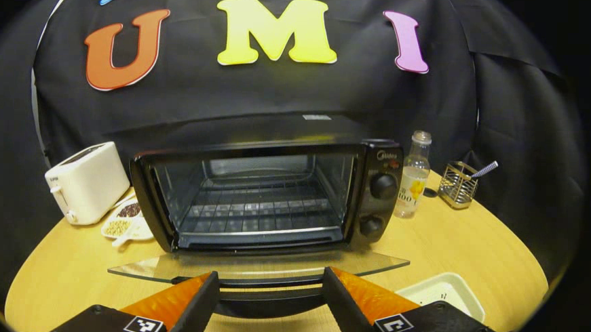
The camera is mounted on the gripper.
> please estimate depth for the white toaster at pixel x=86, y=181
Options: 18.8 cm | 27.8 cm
27.8 cm
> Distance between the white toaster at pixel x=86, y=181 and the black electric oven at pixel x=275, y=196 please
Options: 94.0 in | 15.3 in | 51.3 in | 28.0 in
15.3 in
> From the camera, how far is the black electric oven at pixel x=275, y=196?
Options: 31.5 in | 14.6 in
14.6 in
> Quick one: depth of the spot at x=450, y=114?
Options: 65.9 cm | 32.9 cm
65.9 cm
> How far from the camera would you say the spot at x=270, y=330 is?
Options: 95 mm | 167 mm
167 mm
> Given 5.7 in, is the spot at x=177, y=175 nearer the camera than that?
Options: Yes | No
No
